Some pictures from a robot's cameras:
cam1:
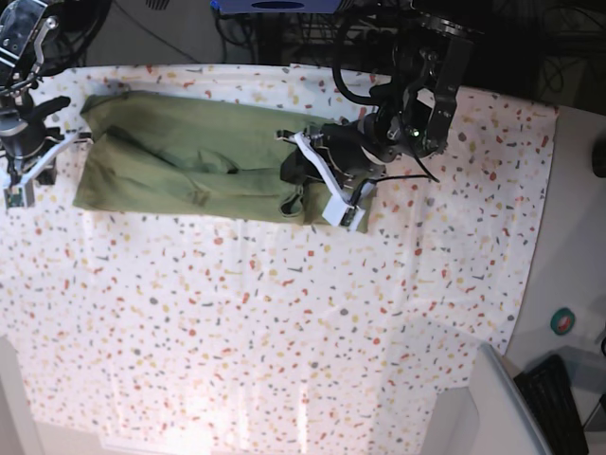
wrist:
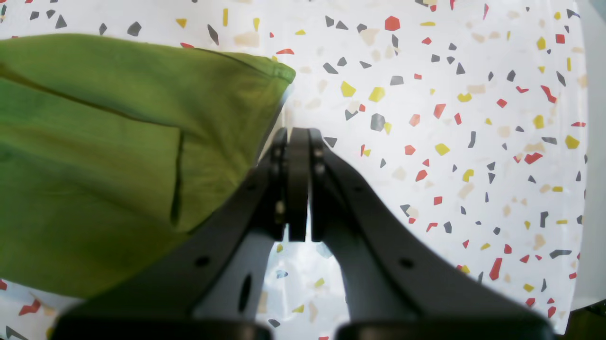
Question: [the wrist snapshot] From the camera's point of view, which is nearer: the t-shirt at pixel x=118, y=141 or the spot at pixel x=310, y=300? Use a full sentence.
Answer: Looking at the t-shirt at pixel x=118, y=141 and the spot at pixel x=310, y=300, what sits nearer the lens is the t-shirt at pixel x=118, y=141.

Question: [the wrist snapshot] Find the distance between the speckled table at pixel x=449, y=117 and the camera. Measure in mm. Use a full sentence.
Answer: The distance between the camera and the speckled table at pixel x=449, y=117 comes out to 223 millimetres.

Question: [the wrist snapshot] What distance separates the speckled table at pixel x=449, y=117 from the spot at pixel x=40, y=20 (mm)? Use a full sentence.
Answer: Taking depth into account, the speckled table at pixel x=449, y=117 and the spot at pixel x=40, y=20 are 317 millimetres apart.

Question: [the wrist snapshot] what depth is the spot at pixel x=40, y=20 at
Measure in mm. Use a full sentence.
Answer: Seen from the camera, the spot at pixel x=40, y=20 lies at a depth of 175 millimetres.

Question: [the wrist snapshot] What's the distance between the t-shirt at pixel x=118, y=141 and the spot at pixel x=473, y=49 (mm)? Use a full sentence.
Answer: The distance of the t-shirt at pixel x=118, y=141 from the spot at pixel x=473, y=49 is about 287 millimetres.

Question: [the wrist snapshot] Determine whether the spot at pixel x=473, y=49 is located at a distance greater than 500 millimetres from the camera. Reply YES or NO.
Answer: NO.

